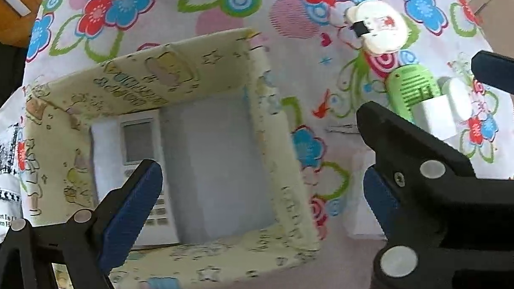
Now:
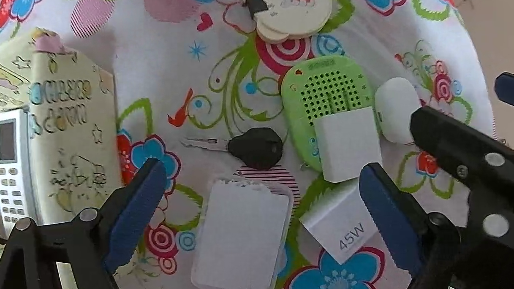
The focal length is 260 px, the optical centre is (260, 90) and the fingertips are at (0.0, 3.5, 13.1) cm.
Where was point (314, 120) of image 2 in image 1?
[411, 107]
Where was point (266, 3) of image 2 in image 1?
[367, 27]
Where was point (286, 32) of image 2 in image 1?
[385, 48]
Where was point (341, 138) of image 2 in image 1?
[434, 117]
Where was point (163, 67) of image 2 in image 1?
[299, 73]
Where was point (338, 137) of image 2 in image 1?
[433, 116]
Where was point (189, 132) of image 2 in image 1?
[329, 121]
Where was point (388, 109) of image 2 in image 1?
[452, 98]
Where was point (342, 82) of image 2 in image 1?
[422, 81]
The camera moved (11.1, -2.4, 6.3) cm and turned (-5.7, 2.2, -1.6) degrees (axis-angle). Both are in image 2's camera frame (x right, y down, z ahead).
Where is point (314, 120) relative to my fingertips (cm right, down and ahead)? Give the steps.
Same point in image 1: (411, 107)
Lens distortion: too large to triangulate
Depth ≈ 17.2 cm
Right of the camera = (x - centre x) × depth / focal length = (314 - 260) × 17.2 / 260 = 3.6 cm
Down from the camera = (y - centre y) × depth / focal length = (120 - 90) × 17.2 / 260 = 2.0 cm
Offset = (right, down, depth) - fingertips = (3.6, 2.0, 17.2) - (0.0, 3.5, 13.1) = (3.6, -1.5, 4.1) cm
Would the fingertips close on that exact spot? no
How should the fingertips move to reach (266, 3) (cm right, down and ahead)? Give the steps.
Same point in image 1: (367, 27)
Lens distortion: too large to triangulate
Depth ≈ 20.9 cm
Right of the camera ≈ 0.5 cm
Down from the camera ≈ -7.2 cm
Offset = (right, down, depth) - fingertips = (0.5, -7.2, 20.9) - (0.0, 3.5, 13.1) = (0.5, -10.7, 7.8) cm
Would the fingertips close on that exact spot? no
